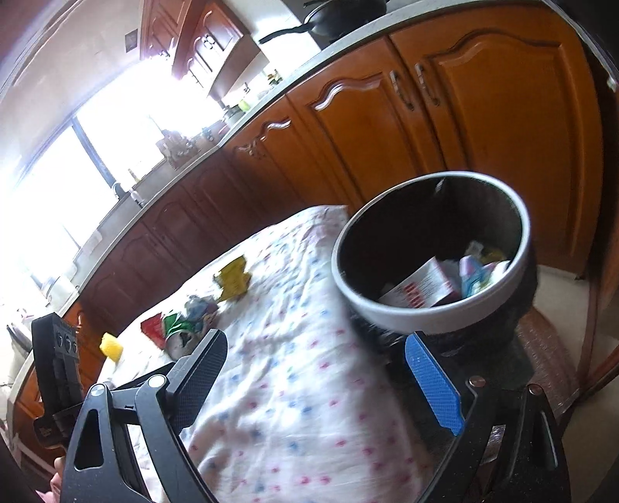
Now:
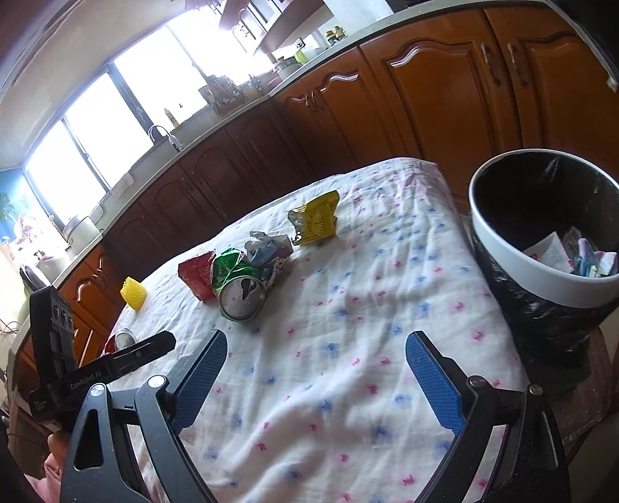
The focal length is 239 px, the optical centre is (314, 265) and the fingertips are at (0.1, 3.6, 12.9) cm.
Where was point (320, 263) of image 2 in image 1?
[236, 315]
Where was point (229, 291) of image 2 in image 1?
[172, 342]
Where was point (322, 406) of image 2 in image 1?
[224, 417]
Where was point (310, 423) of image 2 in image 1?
[219, 428]
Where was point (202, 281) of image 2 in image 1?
[158, 335]
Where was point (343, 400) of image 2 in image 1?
[235, 413]
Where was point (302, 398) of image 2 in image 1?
[214, 412]
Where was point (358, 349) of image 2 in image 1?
[249, 378]
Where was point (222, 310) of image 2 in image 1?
[170, 357]
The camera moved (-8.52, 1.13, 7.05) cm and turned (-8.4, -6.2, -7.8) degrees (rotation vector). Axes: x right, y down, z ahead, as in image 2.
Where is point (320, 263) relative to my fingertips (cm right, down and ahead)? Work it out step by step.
In image 1: (236, 315)
Lens distortion: too large to triangulate
Depth: about 25.5 cm
Right of the camera = (x - centre x) * depth / focal length = (320 - 314) * 25.5 / 239 = 0.6 cm
Down from the camera = (y - centre y) * depth / focal length = (263 - 265) * 25.5 / 239 = -0.2 cm
From the fingertips = (right, down, depth) - fingertips = (0.6, -0.2, 25.5) - (0.1, 3.6, 12.9) = (0.5, -3.8, 12.6) cm
Between the fingers? no
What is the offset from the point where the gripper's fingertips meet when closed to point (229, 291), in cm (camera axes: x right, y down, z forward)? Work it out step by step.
In image 1: (172, 342)
Lens distortion: too large to triangulate
Depth: about 22.0 cm
Right of the camera: about -8.3 cm
Down from the camera: about 2.5 cm
From the fingertips = (right, down, depth) - fingertips = (-8.3, 2.5, 22.0) - (0.1, 3.6, 12.9) = (-8.4, -1.1, 9.1) cm
Between the fingers? no
